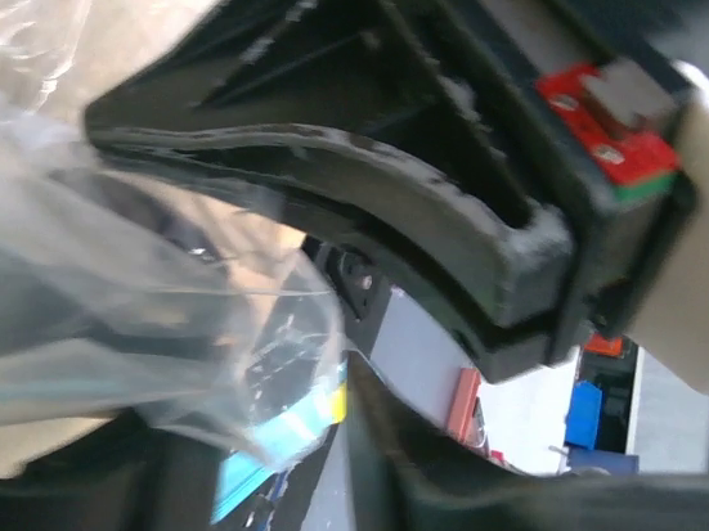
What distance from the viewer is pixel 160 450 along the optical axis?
3.36 inches

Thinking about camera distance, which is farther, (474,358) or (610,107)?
(474,358)

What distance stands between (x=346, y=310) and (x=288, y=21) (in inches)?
10.48

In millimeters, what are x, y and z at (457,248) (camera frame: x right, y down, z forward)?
(15, -2, 85)

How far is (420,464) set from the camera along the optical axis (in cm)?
7.5

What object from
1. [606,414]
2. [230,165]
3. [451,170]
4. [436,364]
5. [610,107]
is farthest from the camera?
[606,414]

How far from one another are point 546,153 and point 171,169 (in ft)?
0.278

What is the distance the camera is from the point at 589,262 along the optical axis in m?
0.077

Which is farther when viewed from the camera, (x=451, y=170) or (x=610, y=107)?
(x=451, y=170)

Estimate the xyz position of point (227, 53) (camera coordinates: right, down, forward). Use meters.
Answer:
(-0.030, -0.050, 0.128)

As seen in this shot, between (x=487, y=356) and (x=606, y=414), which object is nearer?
(x=487, y=356)

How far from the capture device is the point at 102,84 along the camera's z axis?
0.167m

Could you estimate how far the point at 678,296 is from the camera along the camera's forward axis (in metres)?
0.089

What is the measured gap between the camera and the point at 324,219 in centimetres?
11.7

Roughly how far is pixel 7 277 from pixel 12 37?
6.4 cm

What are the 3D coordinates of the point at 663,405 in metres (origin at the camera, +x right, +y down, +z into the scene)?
(1.359, 0.621, 2.543)

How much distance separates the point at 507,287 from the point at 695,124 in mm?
30

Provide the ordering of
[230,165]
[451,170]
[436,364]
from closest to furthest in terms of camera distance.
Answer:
[451,170] < [230,165] < [436,364]

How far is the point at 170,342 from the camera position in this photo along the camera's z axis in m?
0.116

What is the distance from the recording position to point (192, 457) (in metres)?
0.108

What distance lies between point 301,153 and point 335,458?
32.3cm

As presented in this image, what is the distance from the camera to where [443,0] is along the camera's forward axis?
0.088 meters
